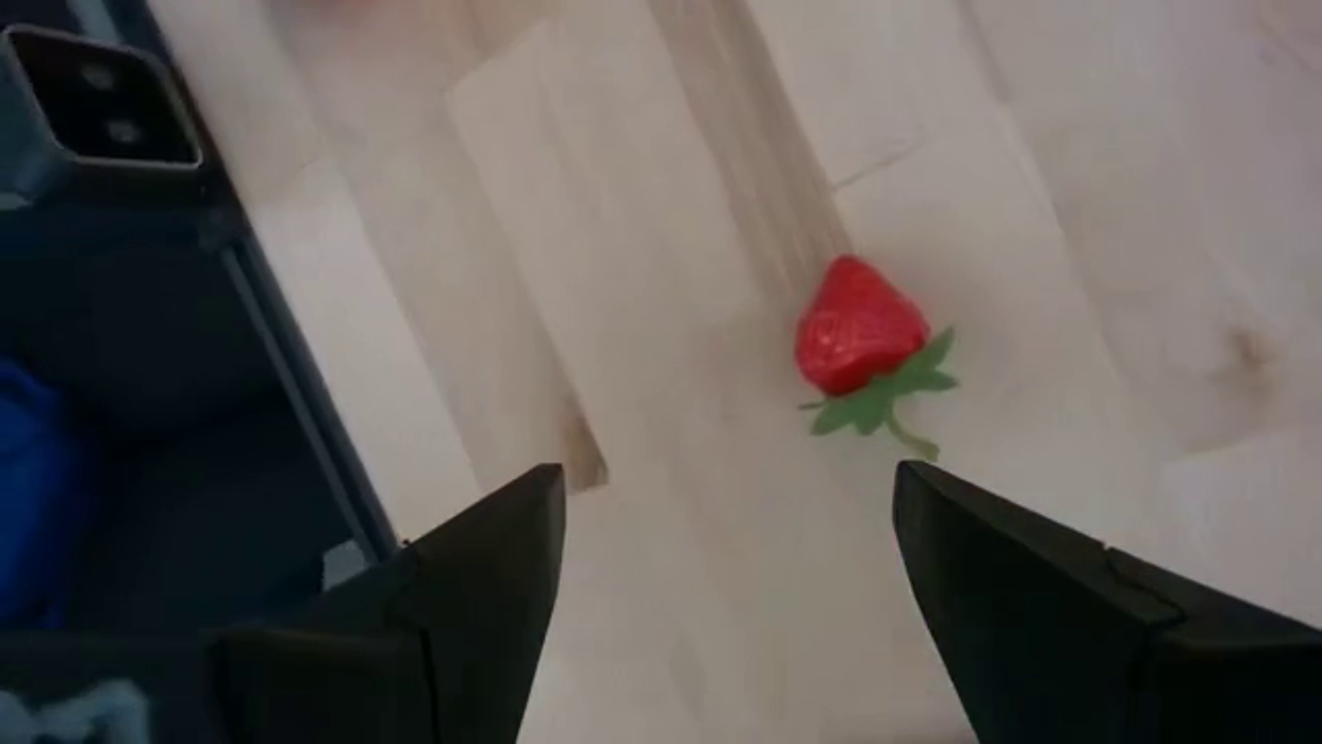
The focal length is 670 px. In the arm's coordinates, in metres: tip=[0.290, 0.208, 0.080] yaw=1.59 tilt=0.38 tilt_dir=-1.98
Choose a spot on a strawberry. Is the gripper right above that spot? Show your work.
Strawberry: at (870, 354)
Going straight down, the gripper lands at: (804, 383)
Error right in the picture ≈ 0.018 m
Error up in the picture ≈ 0.014 m
Picture right, in the arm's axes = (cos(yaw), sin(yaw)) = (cos(1.59), sin(1.59)) = (-0.019, 1.000)
Picture up, in the arm's axes = (-sin(yaw), cos(yaw)) = (-1.000, -0.019)
Move = error right × picture right + error up × picture up = 0.018 × (-0.019, 1.000) + 0.014 × (-1.000, -0.019) = (-0.014, 0.018) m
New position = tip + move = (0.290, 0.208) + (-0.014, 0.018) = (0.276, 0.226) m
Length of the move = √((-0.014)² + 0.018²) = 0.023 m
Lined up (within 0.02 m)? 0.023 ≥ 0.02, so no
